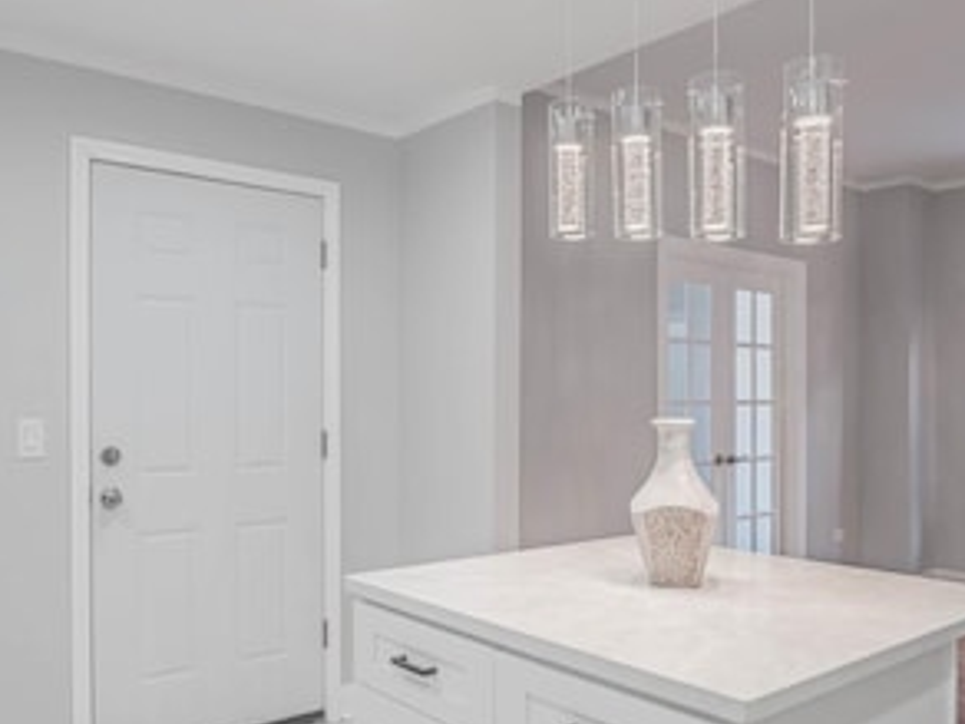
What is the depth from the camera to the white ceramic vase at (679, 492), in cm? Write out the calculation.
Opposite edges: (673, 417), (673, 589)
Physical size parallel to the image plane ≈ 34.2 cm
Size in the image = 589 - 417 = 172 px
Focal length ≈ 910 px
Depth = focal length * physical size / size in the image = 910 * 34.2 / 172 = 180.9 cm
